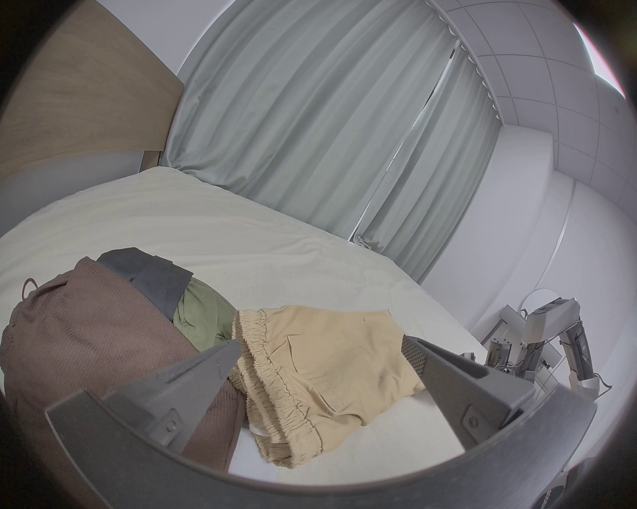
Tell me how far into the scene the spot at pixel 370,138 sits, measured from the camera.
Approx. 104.2 cm
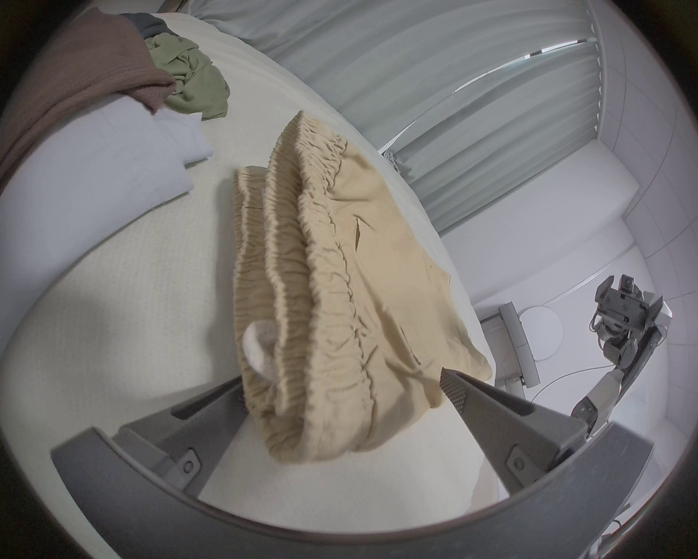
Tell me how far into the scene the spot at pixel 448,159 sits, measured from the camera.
Approx. 124.5 cm
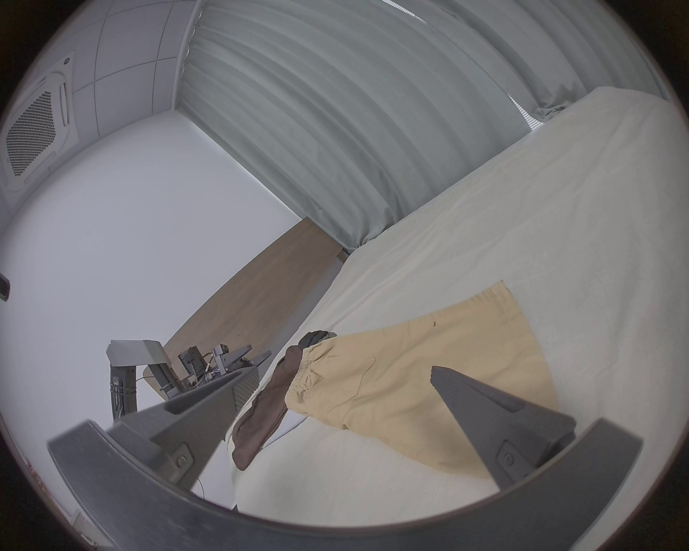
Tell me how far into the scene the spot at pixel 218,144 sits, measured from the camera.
Approx. 127.0 cm
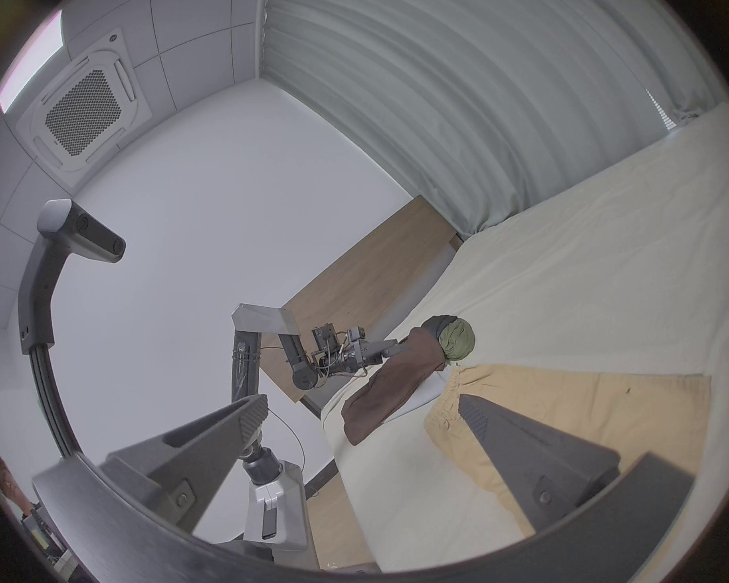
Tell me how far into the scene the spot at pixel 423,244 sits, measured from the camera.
Approx. 132.2 cm
